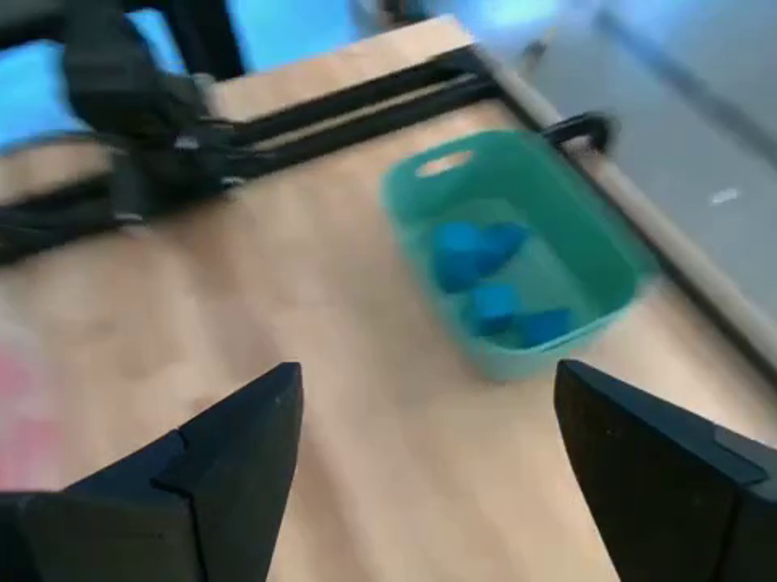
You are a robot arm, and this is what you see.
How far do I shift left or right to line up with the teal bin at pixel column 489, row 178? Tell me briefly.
Should be 8.7 cm right.
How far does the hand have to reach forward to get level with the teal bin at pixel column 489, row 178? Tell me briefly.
Around 40.9 cm to go.
